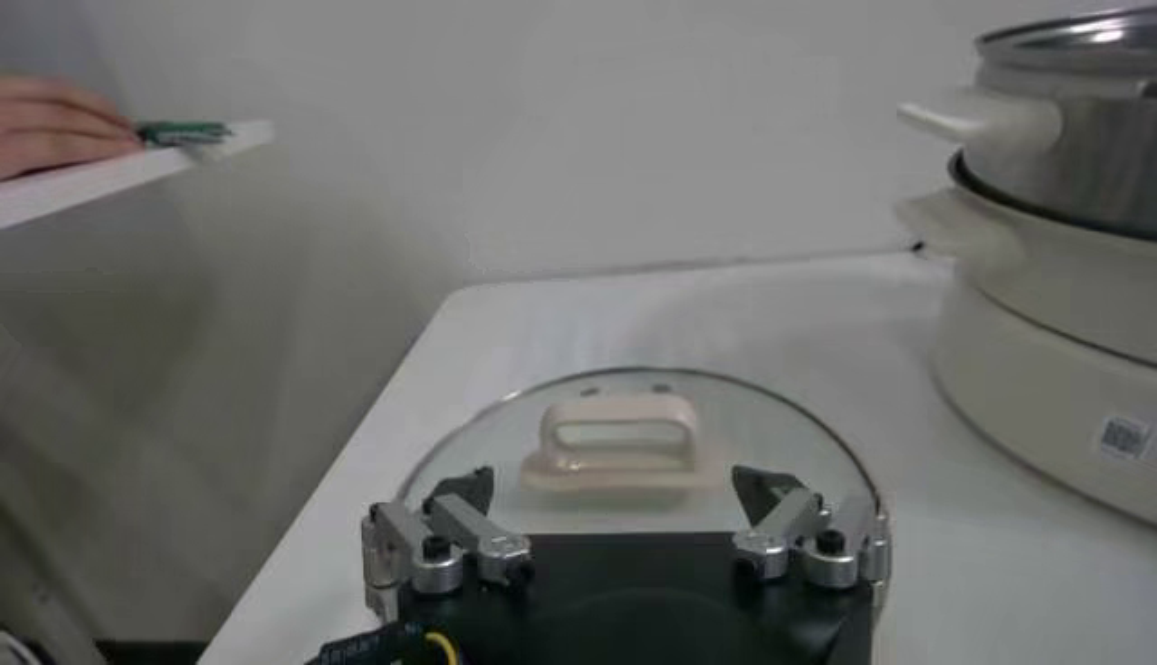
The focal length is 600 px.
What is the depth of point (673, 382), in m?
0.450
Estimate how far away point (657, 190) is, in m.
0.618
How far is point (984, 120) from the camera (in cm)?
27.5
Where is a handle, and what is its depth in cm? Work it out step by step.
Location: (982, 118)
Edges: (902, 104), (1060, 134)
Size in the image = sqrt((1060 - 902)^2 + (134 - 104)^2) = 161 px
True size ≈ 8.0 cm
Depth = focal length * true size / size in the image = 600 * 8.0 / 161 = 29.8 cm
